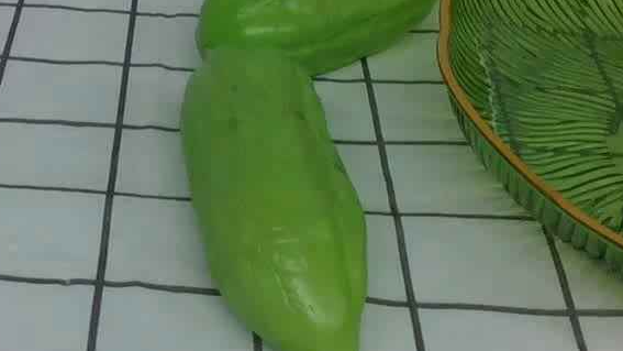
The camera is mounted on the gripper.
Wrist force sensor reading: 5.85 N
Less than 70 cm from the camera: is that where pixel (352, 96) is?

Yes

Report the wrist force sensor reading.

5.85 N

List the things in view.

Two long green vegetables or fruits and a ribbed green glass dish with a gold-coloured rim are on a white surface with a grid pattern.

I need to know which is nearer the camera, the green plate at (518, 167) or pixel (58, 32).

The green plate at (518, 167)

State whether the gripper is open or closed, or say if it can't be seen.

The gripper isn't visible.

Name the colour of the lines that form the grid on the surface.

The grid lines are dark grey.

